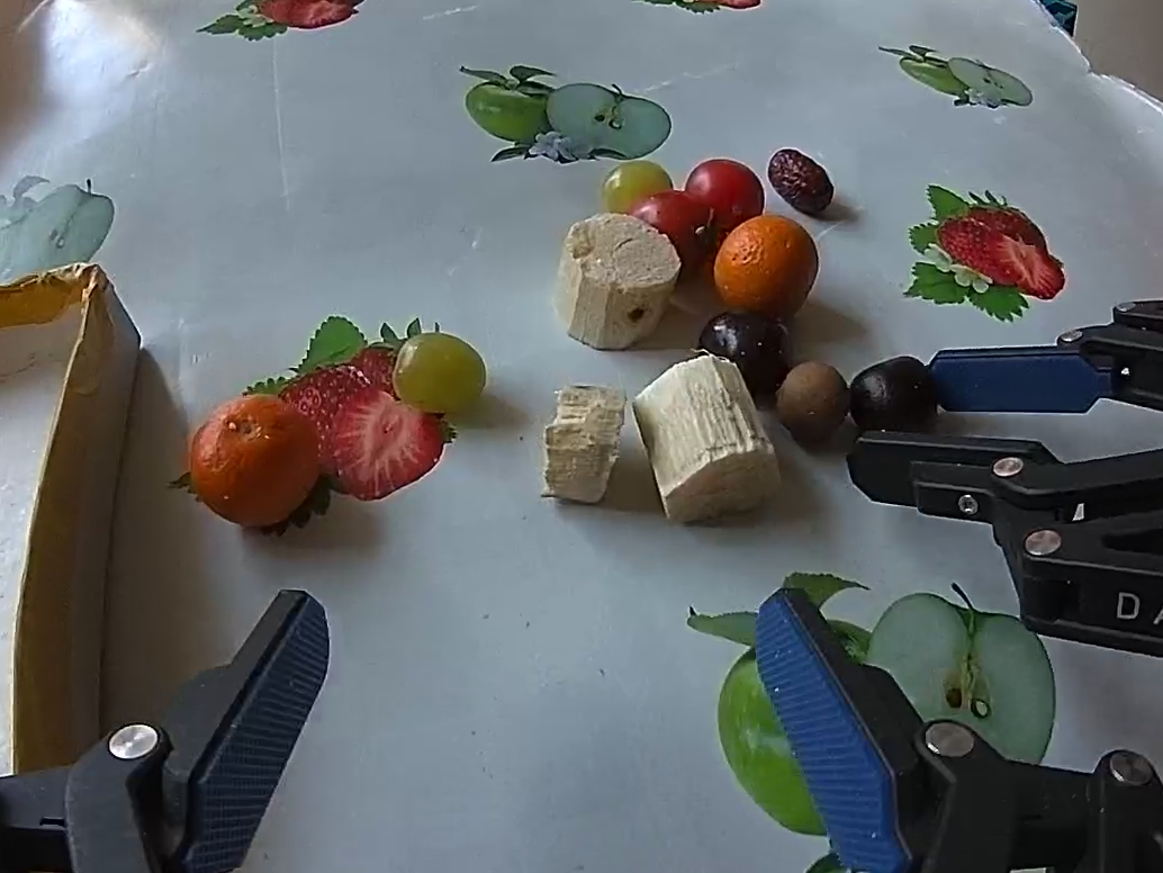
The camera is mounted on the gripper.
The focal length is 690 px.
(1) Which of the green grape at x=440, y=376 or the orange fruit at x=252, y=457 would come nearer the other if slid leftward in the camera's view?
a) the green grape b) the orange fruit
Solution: a
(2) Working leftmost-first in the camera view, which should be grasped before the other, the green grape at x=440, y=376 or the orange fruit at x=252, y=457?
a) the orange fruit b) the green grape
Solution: a
